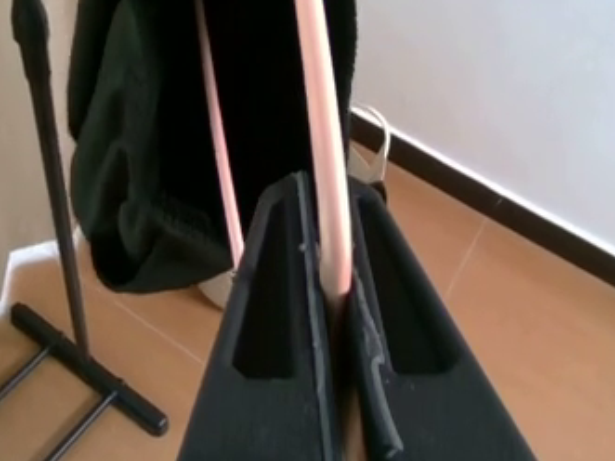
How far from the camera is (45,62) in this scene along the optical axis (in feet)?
1.99

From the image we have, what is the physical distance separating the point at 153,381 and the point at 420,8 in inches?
40.28

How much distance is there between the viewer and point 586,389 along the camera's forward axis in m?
1.34

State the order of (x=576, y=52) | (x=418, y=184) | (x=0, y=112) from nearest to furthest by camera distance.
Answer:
(x=0, y=112) < (x=576, y=52) < (x=418, y=184)

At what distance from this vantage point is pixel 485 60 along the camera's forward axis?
55.00 inches

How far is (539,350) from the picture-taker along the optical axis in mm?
1377

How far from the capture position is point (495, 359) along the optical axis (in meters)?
1.34

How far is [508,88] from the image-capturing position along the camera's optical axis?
4.617 feet

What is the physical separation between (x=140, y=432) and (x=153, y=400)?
0.213ft

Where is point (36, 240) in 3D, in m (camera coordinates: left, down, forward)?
(0.598, 0.022, 1.299)

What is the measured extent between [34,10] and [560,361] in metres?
1.26

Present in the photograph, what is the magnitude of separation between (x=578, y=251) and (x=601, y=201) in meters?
0.15

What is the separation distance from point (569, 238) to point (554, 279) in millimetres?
108

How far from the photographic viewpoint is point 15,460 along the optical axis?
3.442ft

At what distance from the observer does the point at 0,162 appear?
1100 mm

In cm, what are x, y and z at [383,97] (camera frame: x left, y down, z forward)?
(-20.2, -35.5, 161.2)

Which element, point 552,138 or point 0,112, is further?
point 552,138

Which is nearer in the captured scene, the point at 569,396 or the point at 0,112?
the point at 0,112

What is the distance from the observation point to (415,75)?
1519 millimetres

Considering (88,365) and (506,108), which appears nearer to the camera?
(88,365)

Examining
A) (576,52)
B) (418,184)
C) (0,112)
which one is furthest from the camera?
(418,184)

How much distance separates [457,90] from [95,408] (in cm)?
108.2

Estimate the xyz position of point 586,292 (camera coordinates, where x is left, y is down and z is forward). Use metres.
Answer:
(-0.680, 0.151, 1.512)
